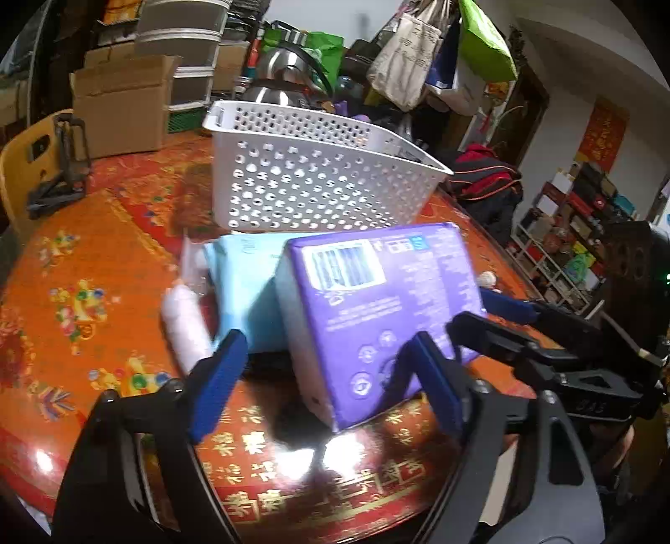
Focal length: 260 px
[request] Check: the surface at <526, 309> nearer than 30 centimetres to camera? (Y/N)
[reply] Y
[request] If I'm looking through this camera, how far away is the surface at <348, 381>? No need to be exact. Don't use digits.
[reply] Ten centimetres
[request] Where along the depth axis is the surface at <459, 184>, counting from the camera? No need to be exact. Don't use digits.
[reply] Eighty-five centimetres
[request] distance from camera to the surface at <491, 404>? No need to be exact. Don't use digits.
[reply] Six centimetres
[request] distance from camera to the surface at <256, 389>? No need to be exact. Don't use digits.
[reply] Seventeen centimetres
